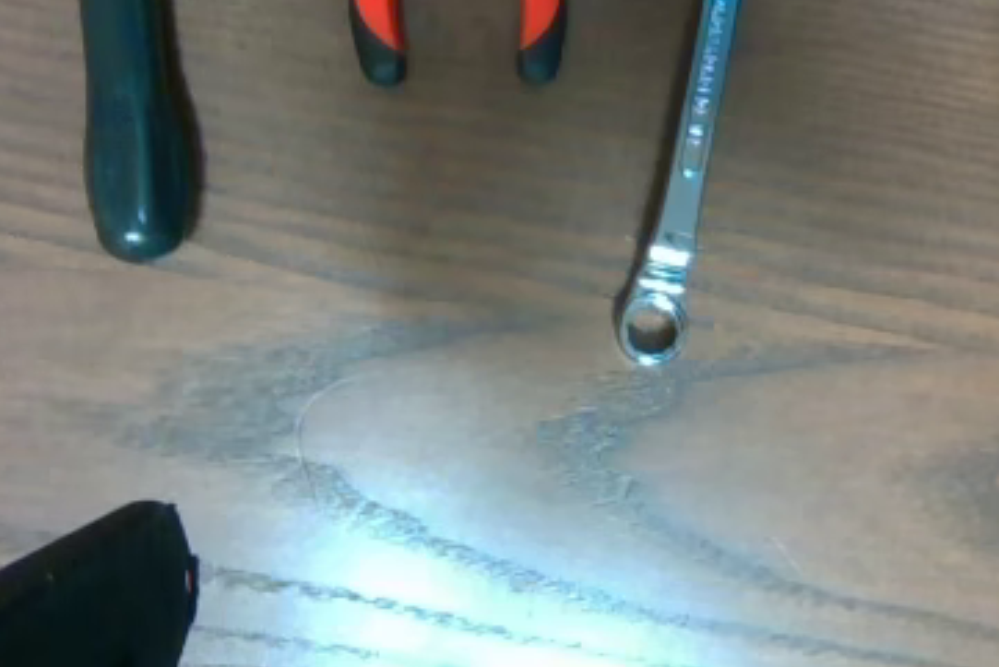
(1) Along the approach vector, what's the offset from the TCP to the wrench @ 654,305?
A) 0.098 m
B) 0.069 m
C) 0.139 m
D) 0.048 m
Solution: C)
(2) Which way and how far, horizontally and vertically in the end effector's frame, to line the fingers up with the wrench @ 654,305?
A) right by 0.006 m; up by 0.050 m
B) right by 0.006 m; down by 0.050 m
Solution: B)
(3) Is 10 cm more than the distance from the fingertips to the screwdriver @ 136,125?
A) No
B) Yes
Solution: A)
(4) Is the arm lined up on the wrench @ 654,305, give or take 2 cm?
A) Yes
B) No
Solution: B)
